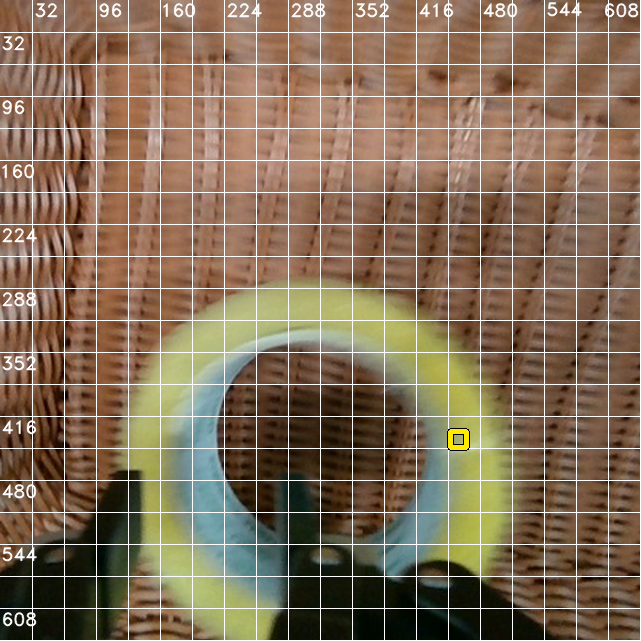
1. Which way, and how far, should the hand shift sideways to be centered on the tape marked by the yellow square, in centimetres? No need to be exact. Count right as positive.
7
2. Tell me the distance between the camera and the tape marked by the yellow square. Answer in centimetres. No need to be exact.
17
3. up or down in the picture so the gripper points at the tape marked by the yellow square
up
